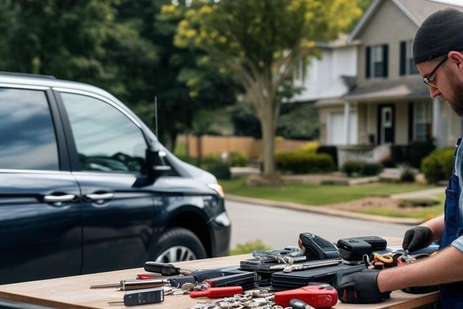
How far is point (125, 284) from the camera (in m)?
3.287
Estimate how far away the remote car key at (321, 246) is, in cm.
365.6
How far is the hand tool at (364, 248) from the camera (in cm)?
362.3
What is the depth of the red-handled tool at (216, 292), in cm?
309.0
